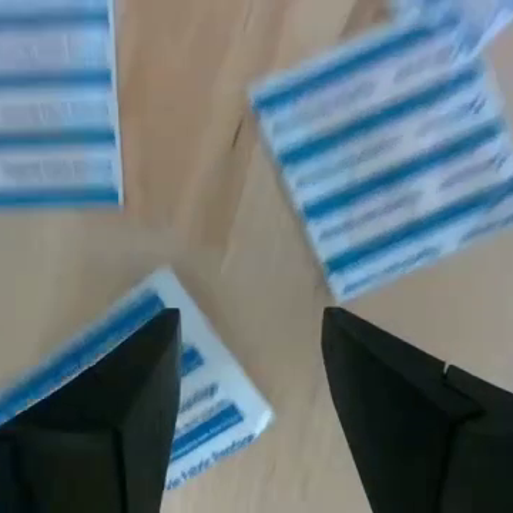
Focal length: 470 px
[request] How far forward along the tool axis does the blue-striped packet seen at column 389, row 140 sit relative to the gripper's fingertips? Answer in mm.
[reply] The forward distance from the fingertips along the gripper's axis to the blue-striped packet seen at column 389, row 140 is 33 mm.
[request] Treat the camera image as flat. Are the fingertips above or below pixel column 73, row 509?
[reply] In the camera image, the fingertips are above pixel column 73, row 509.
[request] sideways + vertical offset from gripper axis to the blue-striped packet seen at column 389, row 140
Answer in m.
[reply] To center the blue-striped packet seen at column 389, row 140 on the tool axis, the gripper moves 0.04 m to the right and 0.04 m up.
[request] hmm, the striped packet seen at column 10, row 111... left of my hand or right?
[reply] Measured against the claw, the striped packet seen at column 10, row 111 lies left.
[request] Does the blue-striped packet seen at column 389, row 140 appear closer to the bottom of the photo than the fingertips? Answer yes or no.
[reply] No.
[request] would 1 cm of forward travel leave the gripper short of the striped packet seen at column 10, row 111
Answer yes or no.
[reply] yes
